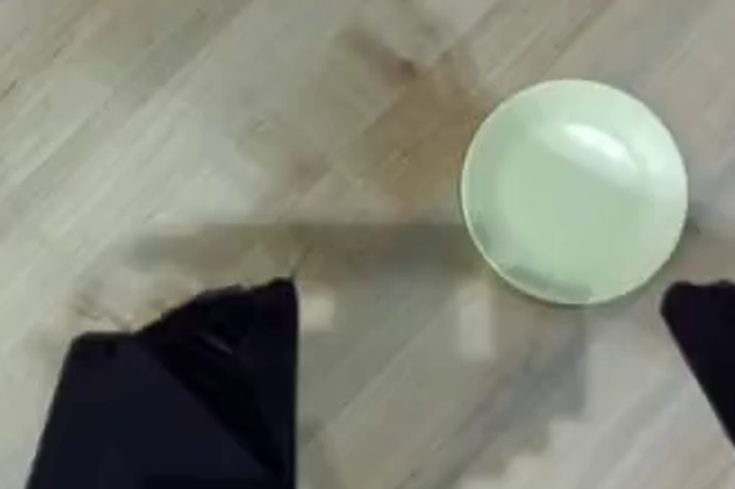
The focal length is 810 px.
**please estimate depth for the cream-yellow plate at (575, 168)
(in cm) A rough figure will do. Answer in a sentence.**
In this image, the depth of the cream-yellow plate at (575, 168) is roughly 42 centimeters.

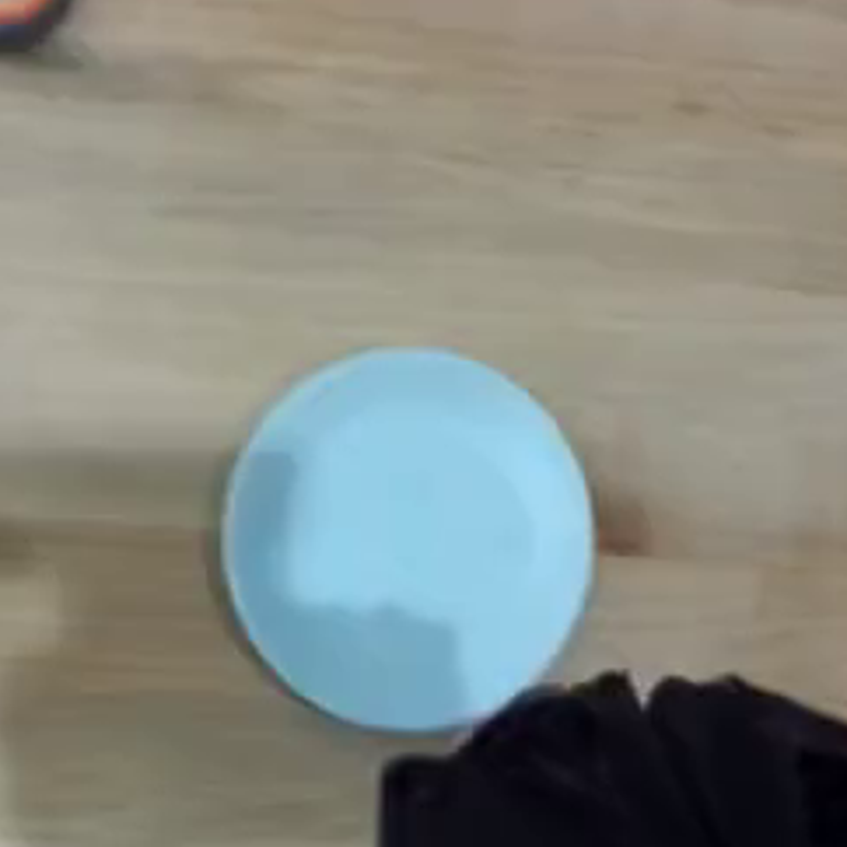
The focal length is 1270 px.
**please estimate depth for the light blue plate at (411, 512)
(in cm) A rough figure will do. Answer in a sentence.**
In this image, the depth of the light blue plate at (411, 512) is roughly 38 centimeters.

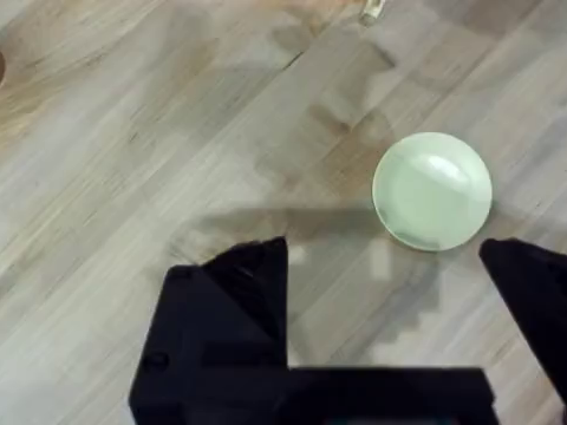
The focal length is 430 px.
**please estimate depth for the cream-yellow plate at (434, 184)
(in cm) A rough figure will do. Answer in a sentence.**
In this image, the depth of the cream-yellow plate at (434, 184) is roughly 42 centimeters.

